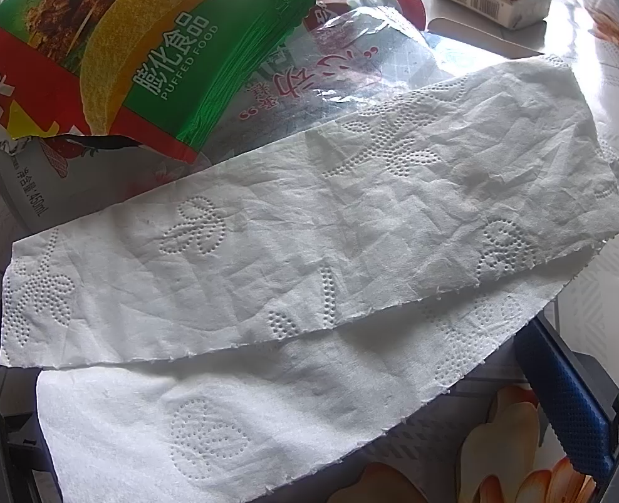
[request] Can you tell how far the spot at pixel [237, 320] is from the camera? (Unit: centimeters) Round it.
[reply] about 8 cm
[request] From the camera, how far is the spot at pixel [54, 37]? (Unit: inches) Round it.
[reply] about 3 in
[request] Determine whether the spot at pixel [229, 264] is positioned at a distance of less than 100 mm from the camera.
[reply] yes
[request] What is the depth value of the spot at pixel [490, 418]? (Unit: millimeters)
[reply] about 95 mm
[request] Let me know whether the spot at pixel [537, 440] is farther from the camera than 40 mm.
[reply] yes
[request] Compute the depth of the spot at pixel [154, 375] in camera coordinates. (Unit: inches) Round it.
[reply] about 3 in
